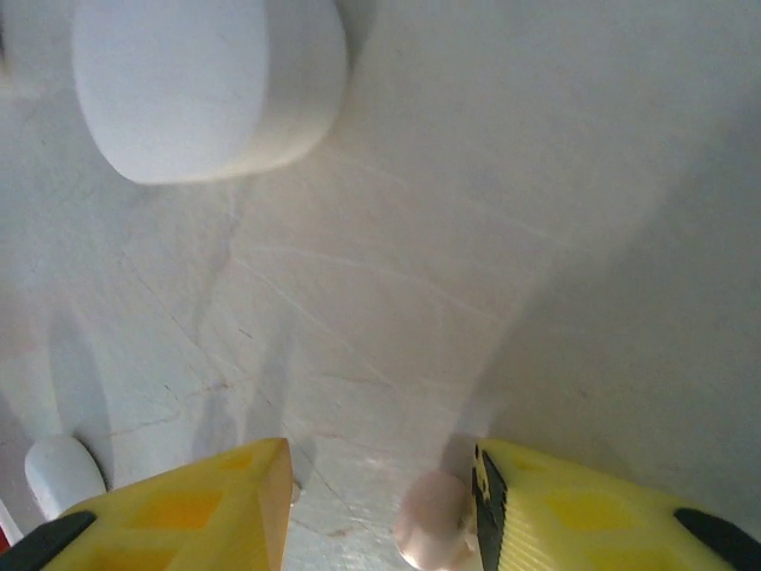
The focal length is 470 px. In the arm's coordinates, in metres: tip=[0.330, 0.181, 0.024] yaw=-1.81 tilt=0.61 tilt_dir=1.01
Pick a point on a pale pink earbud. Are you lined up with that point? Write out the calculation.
Pale pink earbud: at (432, 526)
Where the gripper would land if lowered vertically: (415, 431)
Error right in the image ≈ 0.010 m
Error up in the image ≈ -0.013 m
Image right, in the arm's axes = (cos(yaw), sin(yaw)) = (cos(-1.81), sin(-1.81)) = (-0.237, -0.972)
Image up, in the arm's axes = (-sin(yaw), cos(yaw)) = (0.972, -0.237)
Move = error right · image right + error up · image up = 0.010 · (-0.237, -0.972) + (-0.013) · (0.972, -0.237) = (-0.015, -0.007) m
New position = tip + move = (0.330, 0.181) + (-0.015, -0.007) = (0.315, 0.174) m
Distance to move = √((-0.015)² + (-0.007)²) = 0.017 m
Lined up (within 0.02 m)? 0.017 < 0.02, so yes
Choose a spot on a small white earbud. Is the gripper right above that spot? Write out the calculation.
Small white earbud: at (57, 475)
Where the gripper would land if lowered vertically: (415, 431)
Error right in the image ≈ -0.177 m
Error up in the image ≈ -0.077 m
Image right, in the arm's axes = (cos(yaw), sin(yaw)) = (cos(-1.81), sin(-1.81)) = (-0.237, -0.972)
Image up, in the arm's axes = (-sin(yaw), cos(yaw)) = (0.972, -0.237)
Move = error right · image right + error up · image up = -0.177 · (-0.237, -0.972) + (-0.077) · (0.972, -0.237) = (-0.033, 0.190) m
New position = tip + move = (0.330, 0.181) + (-0.033, 0.190) = (0.297, 0.371) m
Distance to move = √((-0.033)² + 0.190²) = 0.193 m
Lined up (within 0.02 m)? 0.193 ≥ 0.02, so no
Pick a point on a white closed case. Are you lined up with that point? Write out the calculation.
White closed case: at (208, 79)
Where the gripper would land if lowered vertically: (415, 431)
Error right in the image ≈ -0.022 m
Error up in the image ≈ 0.072 m
Image right, in the arm's axes = (cos(yaw), sin(yaw)) = (cos(-1.81), sin(-1.81)) = (-0.237, -0.972)
Image up, in the arm's axes = (-sin(yaw), cos(yaw)) = (0.972, -0.237)
Move = error right · image right + error up · image up = -0.022 · (-0.237, -0.972) + 0.072 · (0.972, -0.237) = (0.075, 0.004) m
New position = tip + move = (0.330, 0.181) + (0.075, 0.004) = (0.405, 0.185) m
Distance to move = √(0.075² + 0.004²) = 0.075 m
Lined up (within 0.02 m)? 0.075 ≥ 0.02, so no
